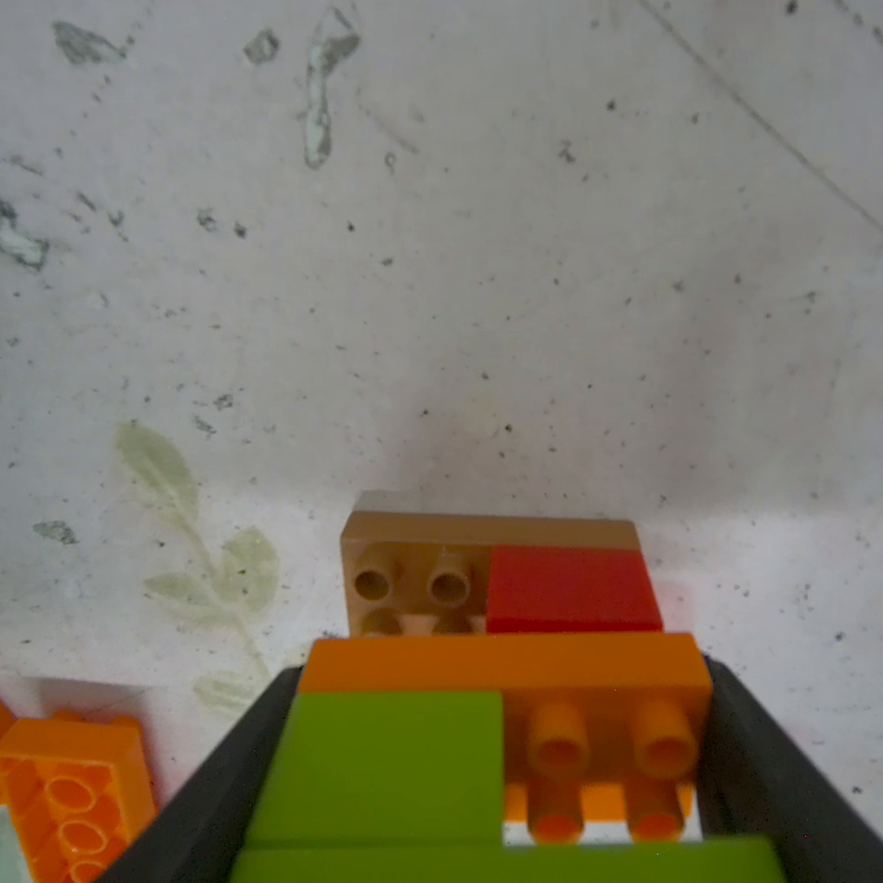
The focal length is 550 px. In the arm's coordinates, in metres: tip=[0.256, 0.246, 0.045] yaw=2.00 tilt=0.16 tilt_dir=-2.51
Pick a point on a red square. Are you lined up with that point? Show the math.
Red square: pixel (555, 589)
Where the gripper would land: (499, 696)
Gap right in the picture ≈ 0.010 m
Gap up in the picture ≈ 0.011 m
Picture right, in the arm's axes = (cos(yaw), sin(yaw)) = (cos(2.00), sin(2.00)) = (-0.416, 0.909)
Picture up, in the arm's axes = (-sin(yaw), cos(yaw)) = (-0.909, -0.416)
Move = gap right × picture right + gap up × picture up = 0.010 × (-0.416, 0.909) + 0.011 × (-0.909, -0.416) = (-0.014, 0.005) m
Goal = tip + move = (0.256, 0.246) + (-0.014, 0.005) = (0.242, 0.251) m
Distance to move = √((-0.014)² + 0.005²) = 0.015 m
Lined up (within 0.02 m)? 0.015 < 0.02, so yes
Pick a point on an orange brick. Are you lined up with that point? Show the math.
Orange brick: pixel (72, 766)
Where the gripper would land: (499, 696)
Gap right in the picture ≈ -0.110 m
Gap up in the picture ≈ -0.053 m
Picture right, in the arm's axes = (cos(yaw), sin(yaw)) = (cos(2.00), sin(2.00)) = (-0.416, 0.909)
Picture up, in the arm's axes = (-sin(yaw), cos(yaw)) = (-0.909, -0.416)
Move = gap right × picture right + gap up × picture up = -0.110 × (-0.416, 0.909) + (-0.053) × (-0.909, -0.416) = (0.094, -0.078) m
Goal = tip + move = (0.256, 0.246) + (0.094, -0.078) = (0.350, 0.168) m
Distance to move = √(0.094² + (-0.078)²) = 0.122 m
Lined up (within 0.02 m)? 0.122 ≥ 0.02, so no
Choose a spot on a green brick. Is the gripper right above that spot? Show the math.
Green brick: pixel (386, 769)
Where the gripper would land: (499, 696)
Gap right in the picture ≈ -0.014 m
Gap up in the picture ≈ 0.010 m (measured in the arm's xy plane; from this camera angle, the point appears below the landing spot)
Picture right, in the arm's axes = (cos(yaw), sin(yaw)) = (cos(2.00), sin(2.00)) = (-0.416, 0.909)
Picture up, in the arm's axes = (-sin(yaw), cos(yaw)) = (-0.909, -0.416)
Move = gap right × picture right + gap up × picture up = -0.014 × (-0.416, 0.909) + 0.010 × (-0.909, -0.416) = (-0.003, -0.017) m
Goal = tip + move = (0.256, 0.246) + (-0.003, -0.017) = (0.253, 0.229) m
Distance to move = √((-0.003)² + (-0.017)²) = 0.017 m
Lined up (within 0.02 m)? 0.017 < 0.02, so yes
